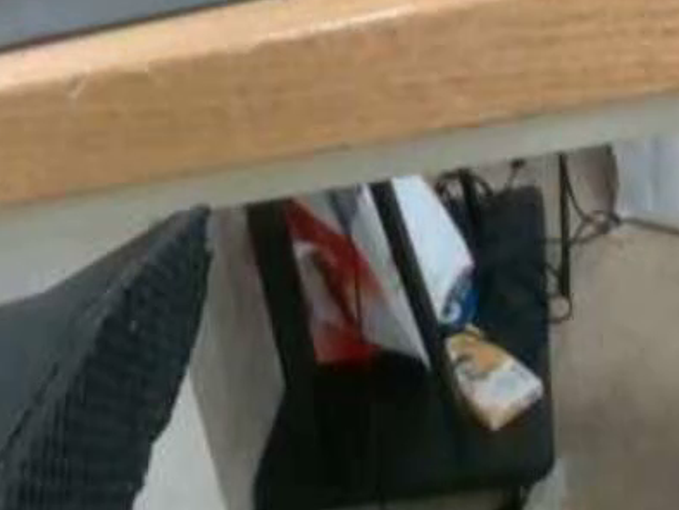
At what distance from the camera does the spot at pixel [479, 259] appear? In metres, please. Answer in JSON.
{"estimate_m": 1.524}
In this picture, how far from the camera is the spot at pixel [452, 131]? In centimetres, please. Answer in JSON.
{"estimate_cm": 18.8}
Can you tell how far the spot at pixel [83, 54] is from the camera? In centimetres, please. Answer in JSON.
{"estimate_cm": 20.8}
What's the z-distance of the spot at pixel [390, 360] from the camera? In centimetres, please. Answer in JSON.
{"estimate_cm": 138.5}
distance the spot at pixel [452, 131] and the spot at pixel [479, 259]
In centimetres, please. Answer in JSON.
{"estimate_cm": 135.7}
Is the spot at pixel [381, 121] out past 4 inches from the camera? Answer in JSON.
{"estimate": true}
